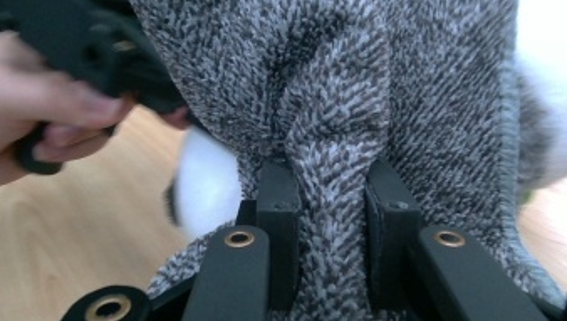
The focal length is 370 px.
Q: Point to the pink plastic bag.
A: pink plastic bag not visible
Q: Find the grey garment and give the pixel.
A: [332, 126]
